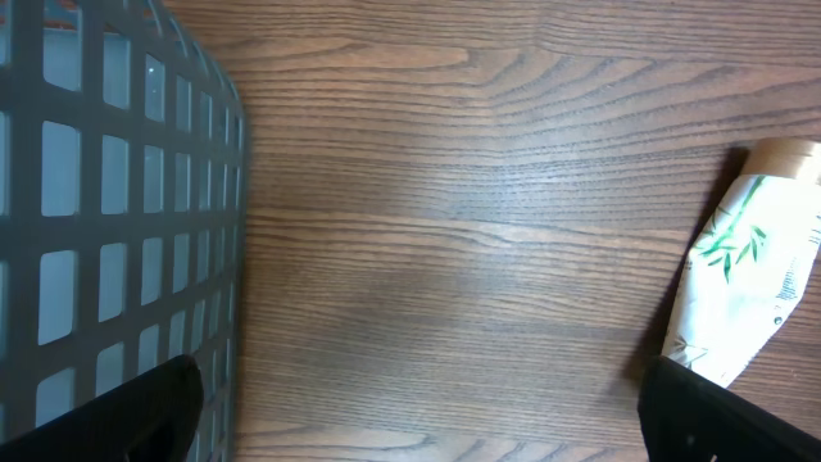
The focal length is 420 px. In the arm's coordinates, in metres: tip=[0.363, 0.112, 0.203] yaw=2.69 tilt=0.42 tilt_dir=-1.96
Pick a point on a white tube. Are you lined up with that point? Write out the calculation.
White tube: pixel (751, 256)
Going straight down, the gripper lands at: (419, 269)
Error right in the image: about 0.214 m
Error up in the image: about 0.014 m
Image right, in the arm's axes = (cos(yaw), sin(yaw)) = (cos(2.69), sin(2.69)) = (-0.900, 0.436)
Image up, in the arm's axes = (-sin(yaw), cos(yaw)) = (-0.436, -0.900)
Move = error right * image right + error up * image up = 0.214 * (-0.900, 0.436) + 0.014 * (-0.436, -0.900) = (-0.199, 0.081) m
New position = tip + move = (0.363, 0.112) + (-0.199, 0.081) = (0.164, 0.193) m
Length of the move = sqrt((-0.199)^2 + 0.081^2) = 0.215 m
Lined up (within 0.02 m)? 0.215 >= 0.02, so no
